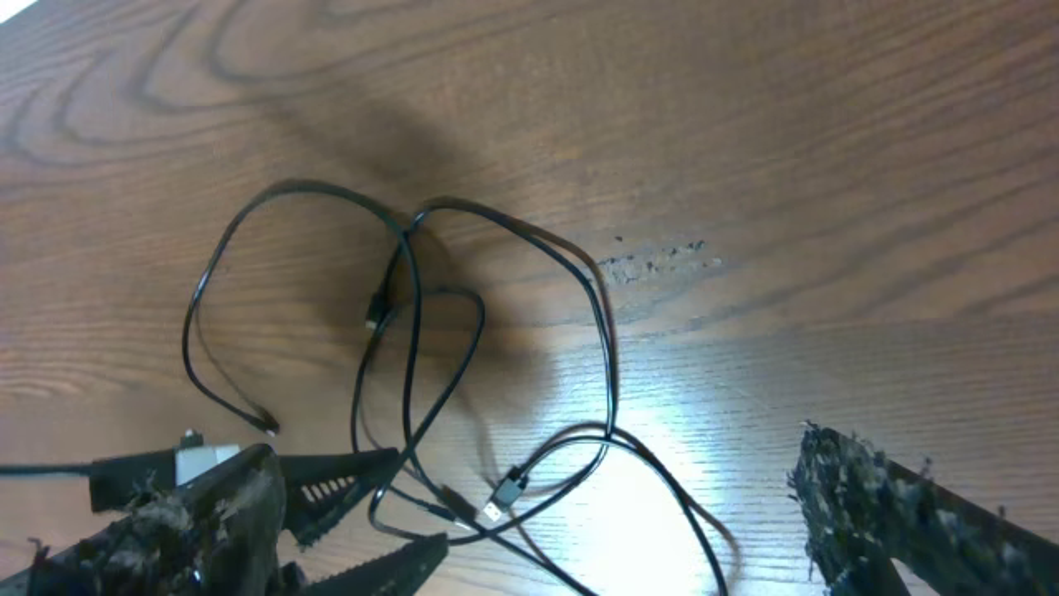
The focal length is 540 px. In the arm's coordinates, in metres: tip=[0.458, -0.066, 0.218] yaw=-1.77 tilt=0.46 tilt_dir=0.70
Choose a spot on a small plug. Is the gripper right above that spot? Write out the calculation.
Small plug: pixel (513, 485)
Where the gripper would land: (671, 301)
Error right in the image ≈ -0.099 m
Error up in the image ≈ -0.135 m
Image right, in the arm's axes = (cos(yaw), sin(yaw)) = (cos(-1.77), sin(-1.77)) = (-0.198, -0.980)
Image up, in the arm's axes = (-sin(yaw), cos(yaw)) = (0.980, -0.198)
Move = error right × image right + error up × image up = -0.099 × (-0.198, -0.980) + (-0.135) × (0.980, -0.198) = (-0.113, 0.124) m
Goal = tip + move = (0.458, -0.066) + (-0.113, 0.124) = (0.345, 0.058) m
Distance to move = √((-0.113)² + 0.124²) = 0.168 m
Lined up (within 0.02 m)? 0.168 ≥ 0.02, so no
